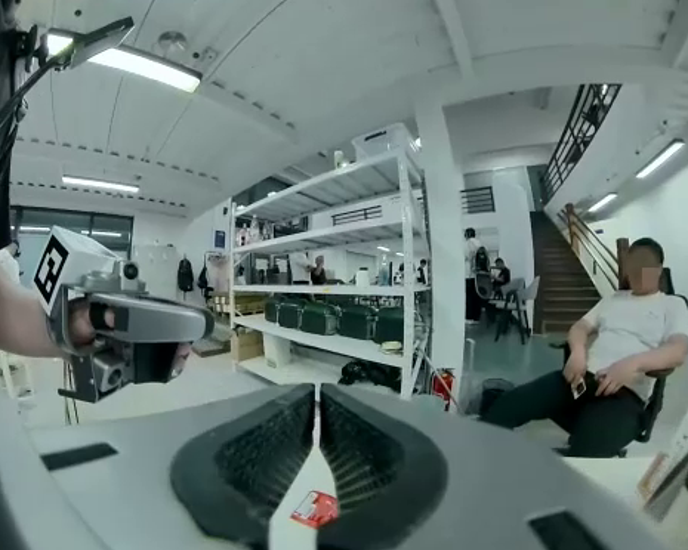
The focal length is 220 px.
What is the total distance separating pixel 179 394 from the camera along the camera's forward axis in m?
1.691

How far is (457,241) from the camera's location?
5.084ft

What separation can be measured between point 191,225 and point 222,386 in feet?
14.787

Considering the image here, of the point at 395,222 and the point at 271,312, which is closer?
the point at 395,222

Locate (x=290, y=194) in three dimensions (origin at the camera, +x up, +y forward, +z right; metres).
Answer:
(0.716, 1.860, -0.461)

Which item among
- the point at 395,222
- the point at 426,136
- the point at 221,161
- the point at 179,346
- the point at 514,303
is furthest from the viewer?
the point at 221,161

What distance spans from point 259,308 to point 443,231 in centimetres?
415.4

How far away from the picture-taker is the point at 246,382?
2125 mm

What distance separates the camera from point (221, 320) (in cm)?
434.4

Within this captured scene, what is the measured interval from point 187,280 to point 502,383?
215.21 inches

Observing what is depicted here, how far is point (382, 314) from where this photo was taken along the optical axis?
1.550 m

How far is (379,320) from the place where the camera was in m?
1.544

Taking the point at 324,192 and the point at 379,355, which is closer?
the point at 379,355

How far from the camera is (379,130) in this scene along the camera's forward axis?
4.855ft

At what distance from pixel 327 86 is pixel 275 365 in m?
2.827

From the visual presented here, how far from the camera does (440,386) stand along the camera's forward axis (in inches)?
55.17

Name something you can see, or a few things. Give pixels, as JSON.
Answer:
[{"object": "tea bag", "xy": [314, 507]}]

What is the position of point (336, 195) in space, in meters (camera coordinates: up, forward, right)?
(0.741, 2.015, -0.062)
